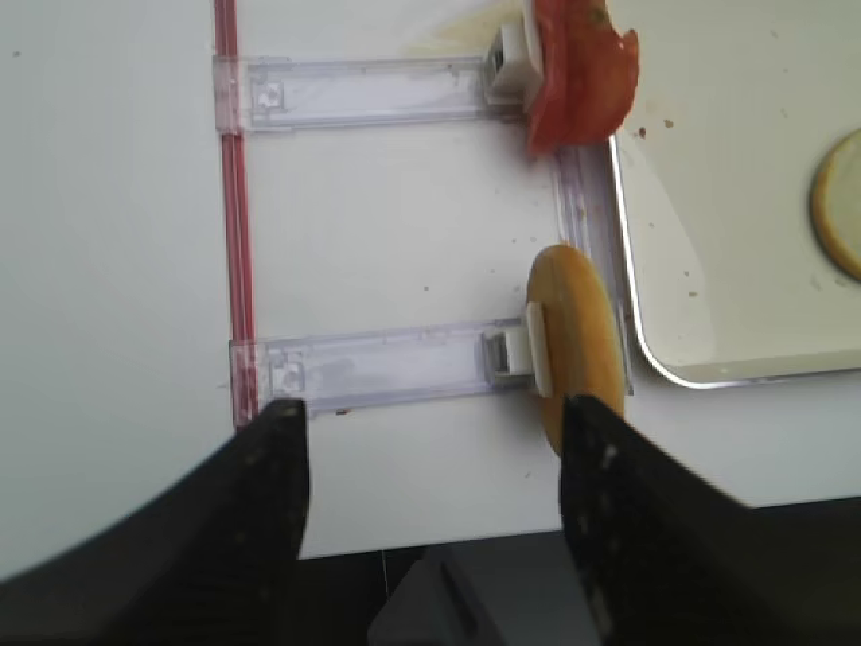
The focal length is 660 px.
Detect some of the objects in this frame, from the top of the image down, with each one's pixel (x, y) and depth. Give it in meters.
1. red toy food slice: [591, 70]; 0.288 m
2. clear plastic rail: [265, 94]; 0.331 m
3. white tray: [731, 124]; 0.351 m
4. red strip: [240, 268]; 0.317 m
5. round yellow toy slice: [584, 353]; 0.235 m

